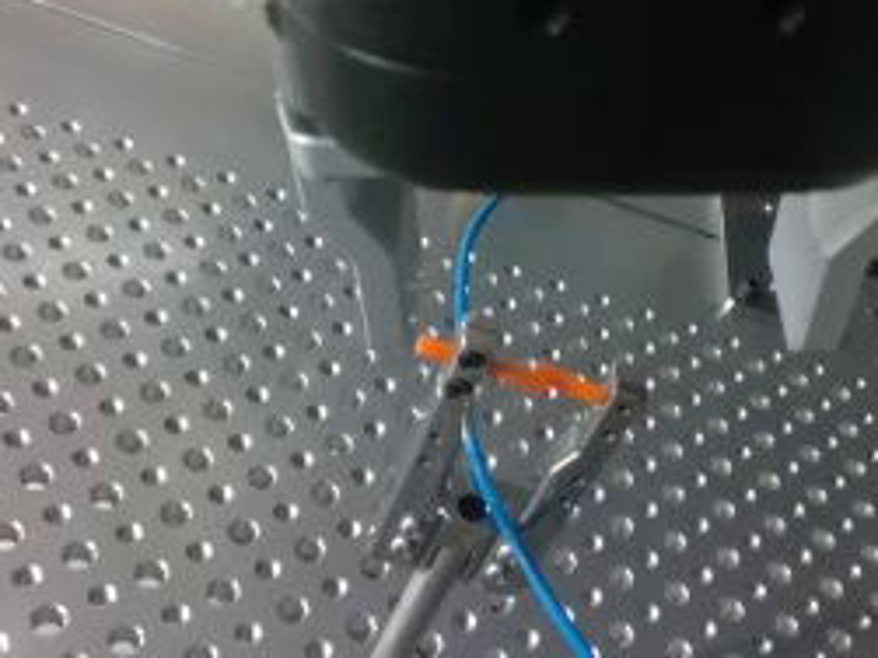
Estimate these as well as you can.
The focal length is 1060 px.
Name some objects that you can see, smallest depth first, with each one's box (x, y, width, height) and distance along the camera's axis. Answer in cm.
- metal clamp: [483, 368, 164, 227]; 18.2 cm
- metal clamp: [371, 315, 129, 252]; 19.4 cm

